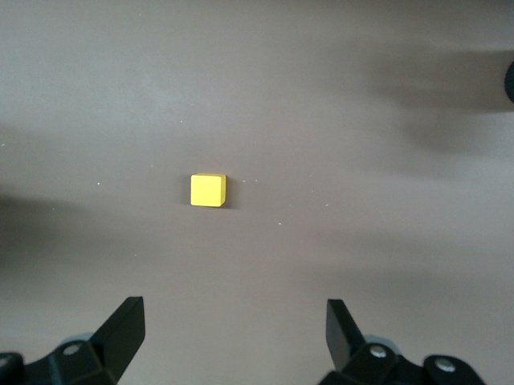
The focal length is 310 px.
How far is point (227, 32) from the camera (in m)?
0.514
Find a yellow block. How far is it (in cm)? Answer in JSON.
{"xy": [207, 186], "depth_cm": 49.5}
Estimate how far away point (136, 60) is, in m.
0.528
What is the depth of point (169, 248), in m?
0.572
